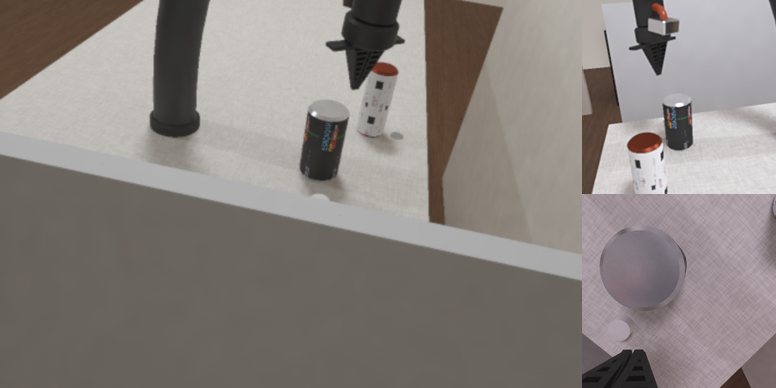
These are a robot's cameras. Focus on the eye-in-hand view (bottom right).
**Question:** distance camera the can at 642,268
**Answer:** 0.149 m.

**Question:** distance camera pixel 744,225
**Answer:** 0.255 m.

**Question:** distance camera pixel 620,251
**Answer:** 0.148 m.

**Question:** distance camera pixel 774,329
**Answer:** 0.277 m.

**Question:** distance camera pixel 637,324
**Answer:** 0.286 m.

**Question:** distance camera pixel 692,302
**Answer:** 0.276 m.

